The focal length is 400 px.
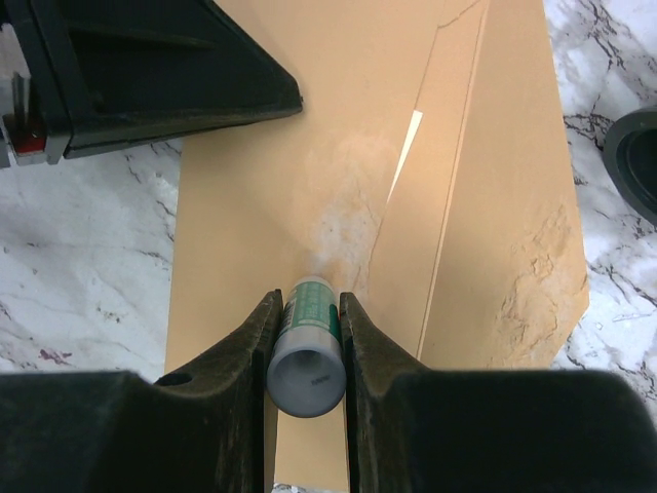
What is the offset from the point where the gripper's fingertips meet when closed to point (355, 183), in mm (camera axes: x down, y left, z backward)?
(-46, -16, -14)

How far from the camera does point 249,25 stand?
153 millimetres

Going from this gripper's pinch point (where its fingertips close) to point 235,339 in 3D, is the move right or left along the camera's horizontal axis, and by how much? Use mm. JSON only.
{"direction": "left", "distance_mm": 18}

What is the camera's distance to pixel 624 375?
17.8 cm

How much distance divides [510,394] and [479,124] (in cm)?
14.8

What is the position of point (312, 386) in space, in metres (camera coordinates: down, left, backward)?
(0.035, 0.005, -0.103)

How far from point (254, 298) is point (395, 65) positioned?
0.363 ft

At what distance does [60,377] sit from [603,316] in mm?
200

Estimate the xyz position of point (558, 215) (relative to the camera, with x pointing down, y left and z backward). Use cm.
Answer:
(-1.4, -9.5, -16.6)

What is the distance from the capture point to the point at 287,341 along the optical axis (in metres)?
0.105

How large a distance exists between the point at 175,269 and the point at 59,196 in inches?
2.26

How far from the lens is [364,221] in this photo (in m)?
0.166

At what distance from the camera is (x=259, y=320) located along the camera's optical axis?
113 mm

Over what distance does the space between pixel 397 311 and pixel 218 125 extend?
0.103m

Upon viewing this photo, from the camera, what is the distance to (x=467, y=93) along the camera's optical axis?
15.7 cm

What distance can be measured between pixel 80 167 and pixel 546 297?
0.672 ft

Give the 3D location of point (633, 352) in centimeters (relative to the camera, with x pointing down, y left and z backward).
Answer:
(4.6, -13.4, -17.7)

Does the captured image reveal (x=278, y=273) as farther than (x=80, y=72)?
Yes

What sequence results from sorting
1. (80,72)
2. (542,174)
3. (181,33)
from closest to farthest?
(80,72), (181,33), (542,174)

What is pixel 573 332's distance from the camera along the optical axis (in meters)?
0.175

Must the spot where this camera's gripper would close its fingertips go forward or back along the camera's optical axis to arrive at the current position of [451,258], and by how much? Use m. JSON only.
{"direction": "forward", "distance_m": 0.020}

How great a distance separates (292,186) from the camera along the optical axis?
16.4cm

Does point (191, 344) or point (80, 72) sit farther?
point (191, 344)

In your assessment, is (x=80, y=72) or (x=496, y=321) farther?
(x=496, y=321)

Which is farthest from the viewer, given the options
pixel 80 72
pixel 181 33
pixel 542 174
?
pixel 542 174

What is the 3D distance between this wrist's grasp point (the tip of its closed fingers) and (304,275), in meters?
0.024

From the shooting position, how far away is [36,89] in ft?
0.285
